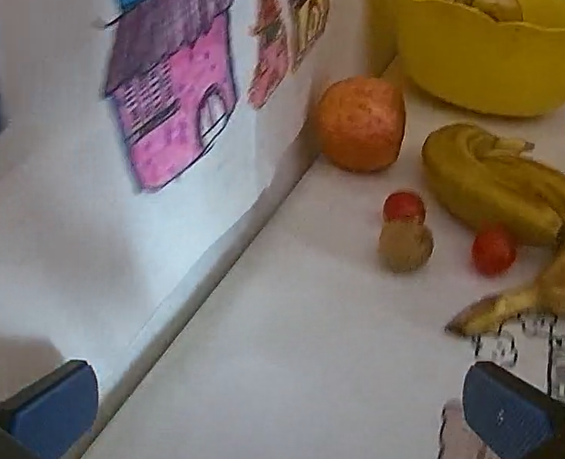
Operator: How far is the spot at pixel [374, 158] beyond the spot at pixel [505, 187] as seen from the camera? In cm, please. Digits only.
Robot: 5.8
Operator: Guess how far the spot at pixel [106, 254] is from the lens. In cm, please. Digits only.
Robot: 18.2
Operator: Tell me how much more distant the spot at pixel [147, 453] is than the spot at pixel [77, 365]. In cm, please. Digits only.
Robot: 7.3
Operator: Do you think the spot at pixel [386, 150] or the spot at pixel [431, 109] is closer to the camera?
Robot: spot at pixel [386, 150]
